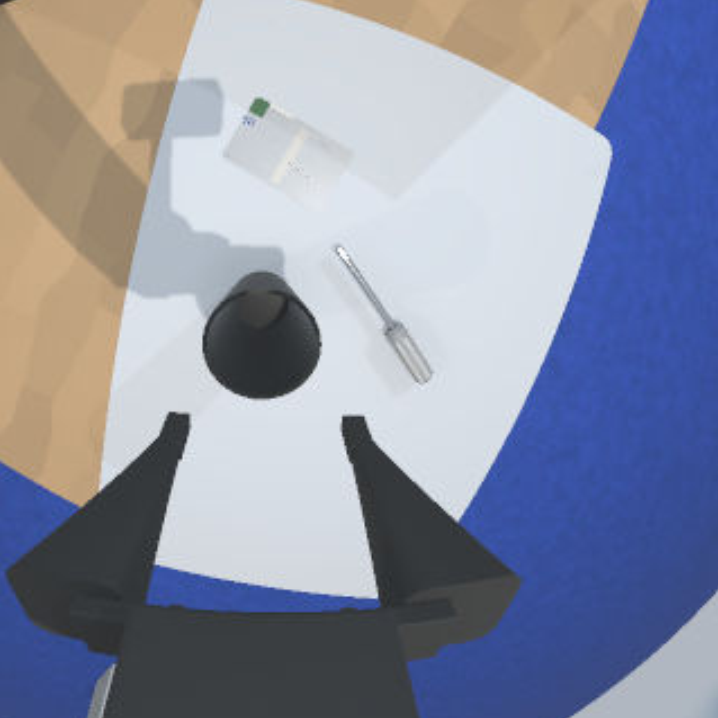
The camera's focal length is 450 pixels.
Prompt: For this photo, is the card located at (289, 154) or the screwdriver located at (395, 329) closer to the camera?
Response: the card

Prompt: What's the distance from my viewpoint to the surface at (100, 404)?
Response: 352 millimetres

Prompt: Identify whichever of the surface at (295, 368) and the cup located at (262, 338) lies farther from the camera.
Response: the cup located at (262, 338)

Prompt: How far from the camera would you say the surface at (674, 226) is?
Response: 1209 millimetres

